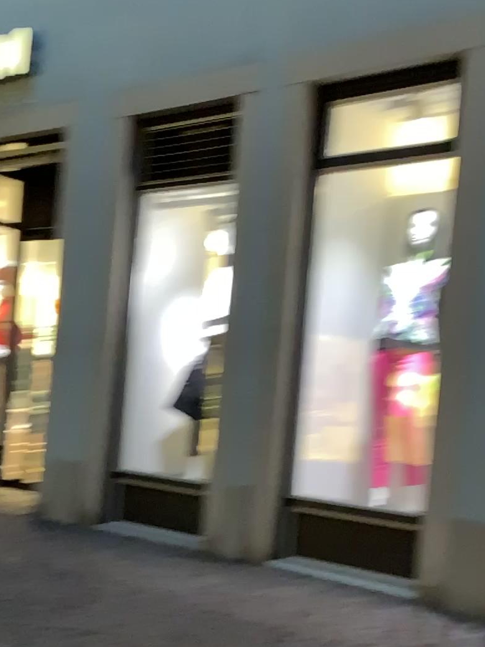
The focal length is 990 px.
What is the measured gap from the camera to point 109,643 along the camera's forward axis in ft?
12.1

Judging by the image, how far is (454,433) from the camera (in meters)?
4.56

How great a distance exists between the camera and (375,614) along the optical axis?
4254 mm

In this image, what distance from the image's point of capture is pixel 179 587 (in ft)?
15.3

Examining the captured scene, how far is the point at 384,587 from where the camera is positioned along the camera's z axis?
482 centimetres

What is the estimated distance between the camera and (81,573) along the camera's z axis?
4.86m

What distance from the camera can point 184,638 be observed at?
3.78m
